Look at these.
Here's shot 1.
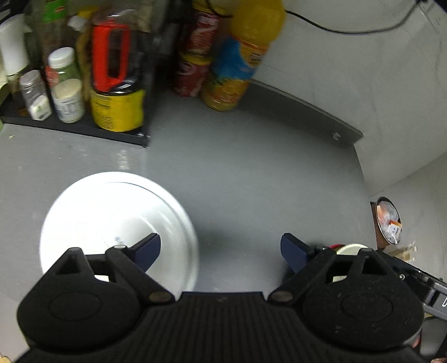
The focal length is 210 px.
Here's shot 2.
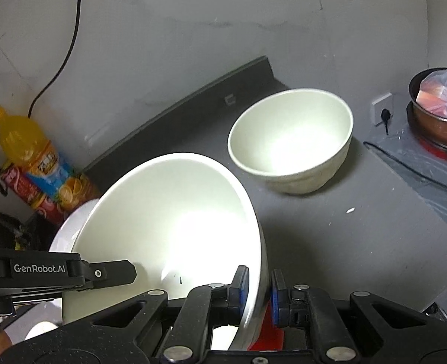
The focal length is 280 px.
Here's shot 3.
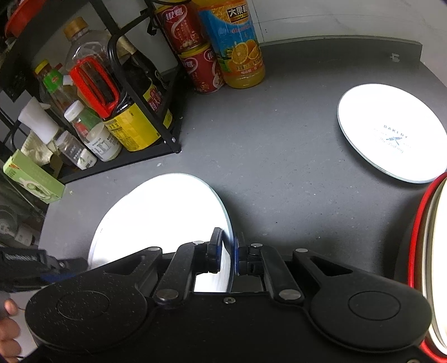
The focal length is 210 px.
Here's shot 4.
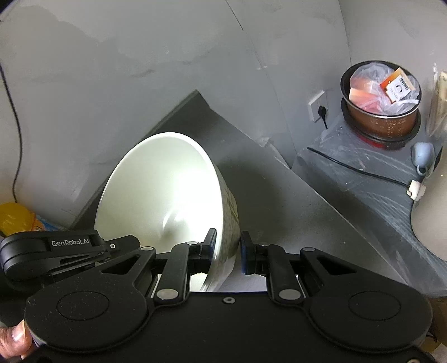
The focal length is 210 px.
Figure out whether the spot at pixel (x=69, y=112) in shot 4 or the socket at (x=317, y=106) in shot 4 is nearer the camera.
The spot at pixel (x=69, y=112) in shot 4
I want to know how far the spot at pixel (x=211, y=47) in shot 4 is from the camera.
Approximately 33.7 centimeters
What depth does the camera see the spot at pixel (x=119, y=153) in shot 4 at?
Approximately 37.6 centimeters
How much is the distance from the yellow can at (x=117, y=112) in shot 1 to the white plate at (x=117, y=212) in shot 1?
Approximately 13.2 centimeters
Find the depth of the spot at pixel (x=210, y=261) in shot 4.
Approximately 9.8 centimeters
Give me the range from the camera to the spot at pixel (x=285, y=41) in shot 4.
Approximately 39.2 centimeters
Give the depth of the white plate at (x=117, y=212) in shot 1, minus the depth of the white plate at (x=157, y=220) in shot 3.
3.8 centimeters
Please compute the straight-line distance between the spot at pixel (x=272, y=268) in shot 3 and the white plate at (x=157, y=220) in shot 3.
Approximately 15.9 centimeters
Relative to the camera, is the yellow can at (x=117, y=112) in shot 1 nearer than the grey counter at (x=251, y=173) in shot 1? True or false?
True
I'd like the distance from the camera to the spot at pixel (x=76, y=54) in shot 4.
Approximately 22.3 centimeters
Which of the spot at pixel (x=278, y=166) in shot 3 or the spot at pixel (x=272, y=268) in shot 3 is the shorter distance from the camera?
The spot at pixel (x=272, y=268) in shot 3
